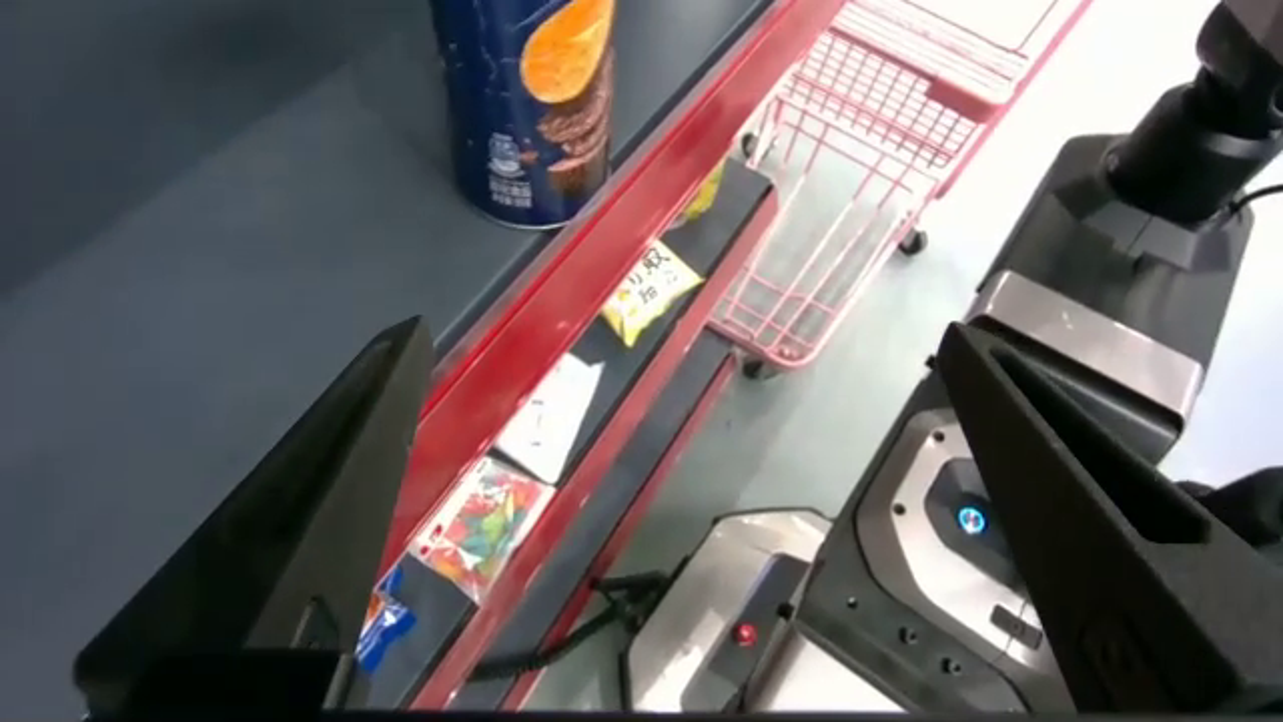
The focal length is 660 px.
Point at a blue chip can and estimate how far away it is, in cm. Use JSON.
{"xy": [528, 53], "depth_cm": 20.5}
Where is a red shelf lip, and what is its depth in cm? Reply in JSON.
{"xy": [514, 343], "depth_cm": 26.6}
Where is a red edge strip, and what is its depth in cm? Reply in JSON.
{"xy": [706, 404], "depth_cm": 122.3}
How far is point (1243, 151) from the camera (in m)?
0.436
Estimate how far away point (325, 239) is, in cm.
26.6
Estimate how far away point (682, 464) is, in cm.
127.4
